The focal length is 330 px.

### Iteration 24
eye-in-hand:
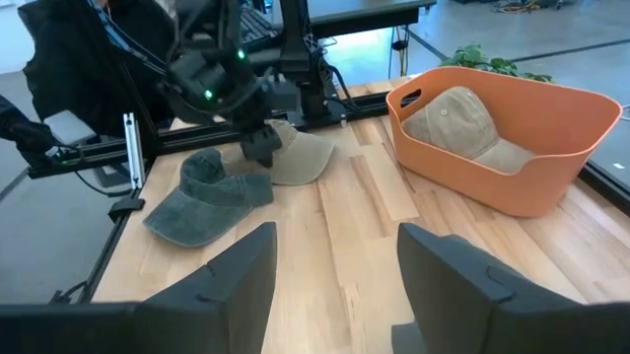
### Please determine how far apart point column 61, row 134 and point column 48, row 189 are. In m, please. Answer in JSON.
{"value_m": 1.958}


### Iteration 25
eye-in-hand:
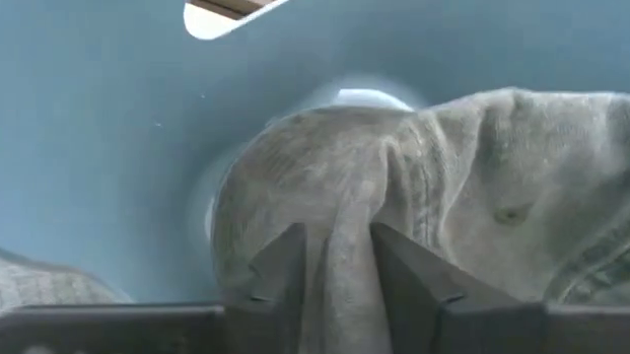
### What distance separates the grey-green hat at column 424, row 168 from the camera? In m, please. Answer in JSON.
{"value_m": 0.110}


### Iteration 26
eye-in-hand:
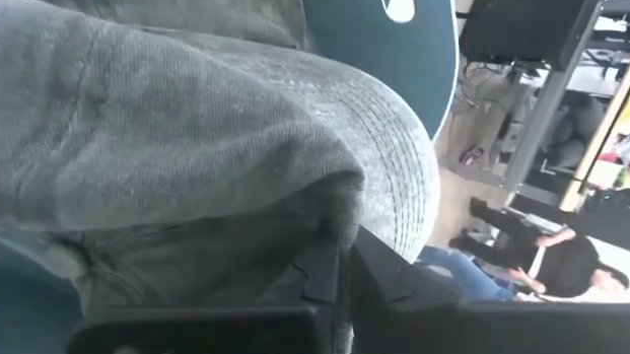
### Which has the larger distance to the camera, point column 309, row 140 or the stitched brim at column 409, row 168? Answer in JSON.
{"value": "stitched brim at column 409, row 168"}

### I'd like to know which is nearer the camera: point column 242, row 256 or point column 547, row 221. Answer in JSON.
{"value": "point column 242, row 256"}

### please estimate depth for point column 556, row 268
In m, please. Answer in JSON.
{"value_m": 2.302}

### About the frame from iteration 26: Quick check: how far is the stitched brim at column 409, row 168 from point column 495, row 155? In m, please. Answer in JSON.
{"value_m": 2.506}

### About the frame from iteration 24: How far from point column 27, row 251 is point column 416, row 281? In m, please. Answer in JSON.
{"value_m": 2.304}

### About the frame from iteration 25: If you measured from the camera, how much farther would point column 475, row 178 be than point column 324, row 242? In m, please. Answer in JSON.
{"value_m": 0.027}

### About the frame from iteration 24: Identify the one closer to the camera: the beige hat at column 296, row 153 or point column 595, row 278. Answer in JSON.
{"value": "point column 595, row 278"}

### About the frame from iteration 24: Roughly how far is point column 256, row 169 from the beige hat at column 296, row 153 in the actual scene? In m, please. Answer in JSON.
{"value_m": 0.077}

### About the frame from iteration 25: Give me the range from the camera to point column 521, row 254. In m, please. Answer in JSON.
{"value_m": 0.131}

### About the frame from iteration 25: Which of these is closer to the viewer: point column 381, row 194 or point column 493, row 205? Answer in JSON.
{"value": "point column 381, row 194"}

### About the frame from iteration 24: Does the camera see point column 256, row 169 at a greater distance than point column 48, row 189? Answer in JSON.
{"value": false}

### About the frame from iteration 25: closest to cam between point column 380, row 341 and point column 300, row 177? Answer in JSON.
{"value": "point column 380, row 341"}

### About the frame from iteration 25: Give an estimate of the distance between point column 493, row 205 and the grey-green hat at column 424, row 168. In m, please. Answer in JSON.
{"value_m": 0.041}

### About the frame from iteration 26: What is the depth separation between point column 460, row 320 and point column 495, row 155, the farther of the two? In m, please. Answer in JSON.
{"value_m": 2.271}

